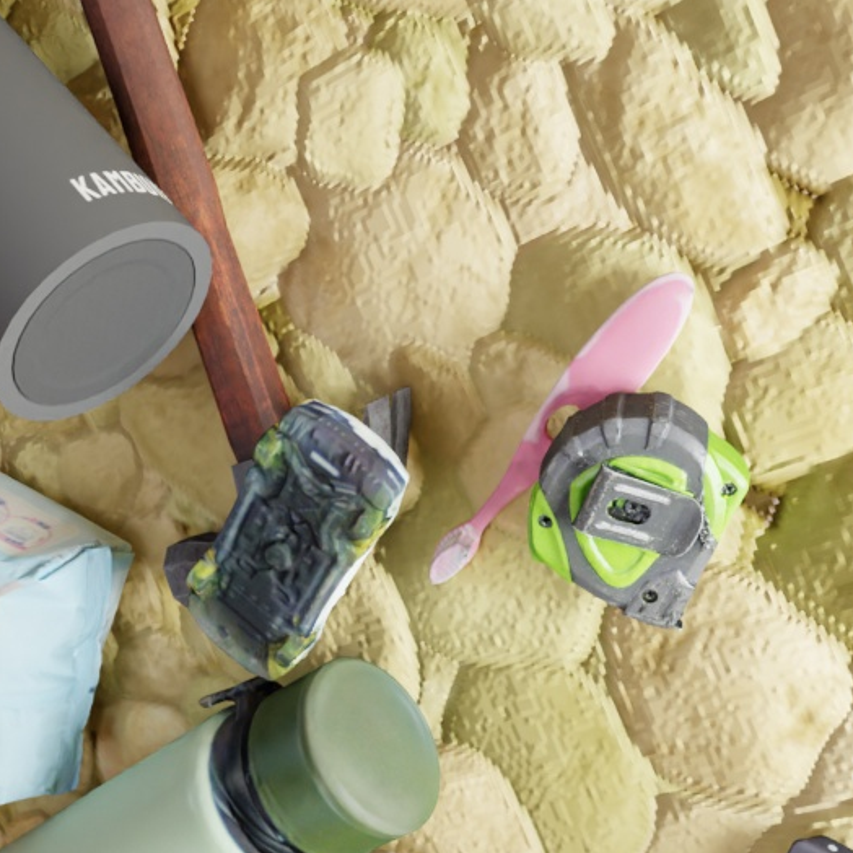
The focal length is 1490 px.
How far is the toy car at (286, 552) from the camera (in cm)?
49.5
